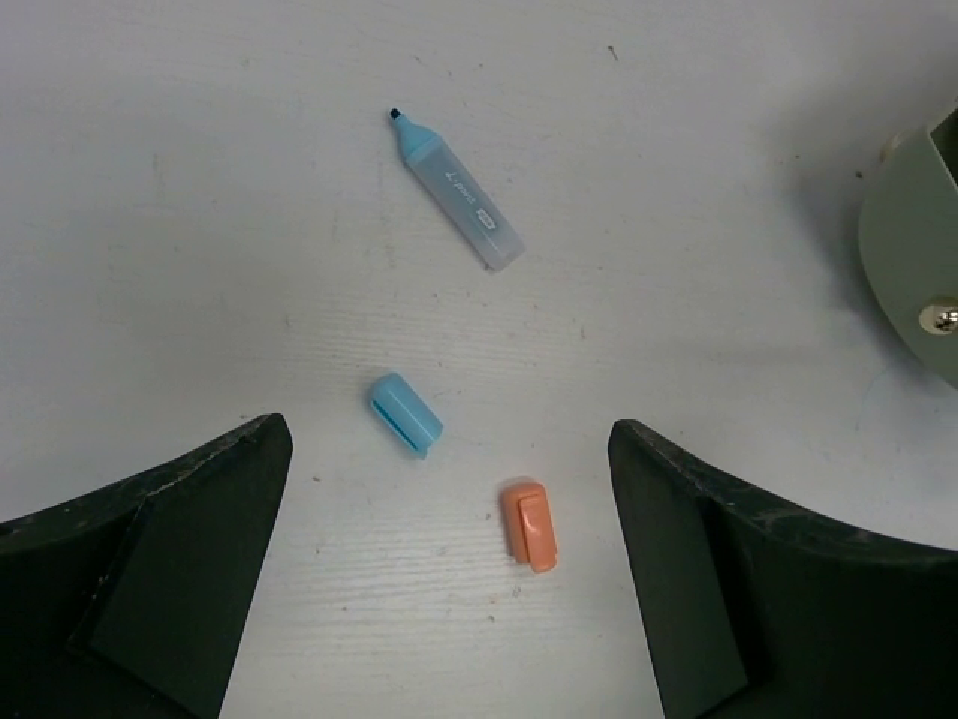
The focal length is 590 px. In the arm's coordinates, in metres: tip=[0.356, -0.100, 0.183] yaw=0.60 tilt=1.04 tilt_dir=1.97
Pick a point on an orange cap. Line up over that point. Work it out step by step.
Orange cap: at (524, 501)
Where the gripper would land: (360, 433)
Offset right in the picture ≈ 0.088 m
Offset up in the picture ≈ -0.036 m
Picture right, in the arm's axes = (cos(yaw), sin(yaw)) = (cos(0.60), sin(0.60)) = (0.825, 0.565)
Picture up, in the arm's axes = (-sin(yaw), cos(yaw)) = (-0.565, 0.825)
Move = offset right · picture right + offset up · picture up = 0.088 · (0.825, 0.565) + (-0.036) · (-0.565, 0.825) = (0.093, 0.020) m
Goal = tip + move = (0.356, -0.100) + (0.093, 0.020) = (0.449, -0.080) m
Distance to move = √(0.093² + 0.020²) = 0.095 m
Lined up before the move (within 0.02 m)? 0.095 ≥ 0.02, so no
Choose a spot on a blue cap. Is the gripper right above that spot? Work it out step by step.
Blue cap: at (394, 400)
Where the gripper would land: (360, 433)
Offset right in the picture ≈ 0.014 m
Offset up in the picture ≈ 0.016 m
Picture right, in the arm's axes = (cos(yaw), sin(yaw)) = (cos(0.60), sin(0.60)) = (0.825, 0.565)
Picture up, in the arm's axes = (-sin(yaw), cos(yaw)) = (-0.565, 0.825)
Move = offset right · picture right + offset up · picture up = 0.014 · (0.825, 0.565) + 0.016 · (-0.565, 0.825) = (0.003, 0.021) m
Goal = tip + move = (0.356, -0.100) + (0.003, 0.021) = (0.359, -0.079) m
Distance to move = √(0.003² + 0.021²) = 0.021 m
Lined up (within 0.02 m)? 0.021 ≥ 0.02, so no
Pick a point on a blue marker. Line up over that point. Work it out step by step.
Blue marker: at (427, 156)
Where the gripper would land: (360, 433)
Offset right in the picture ≈ 0.029 m
Offset up in the picture ≈ 0.147 m
Picture right, in the arm's axes = (cos(yaw), sin(yaw)) = (cos(0.60), sin(0.60)) = (0.825, 0.565)
Picture up, in the arm's axes = (-sin(yaw), cos(yaw)) = (-0.565, 0.825)
Move = offset right · picture right + offset up · picture up = 0.029 · (0.825, 0.565) + 0.147 · (-0.565, 0.825) = (-0.059, 0.138) m
Goal = tip + move = (0.356, -0.100) + (-0.059, 0.138) = (0.297, 0.038) m
Distance to move = √((-0.059)² + 0.138²) = 0.150 m
Lined up before the move (within 0.02 m)? 0.150 ≥ 0.02, so no
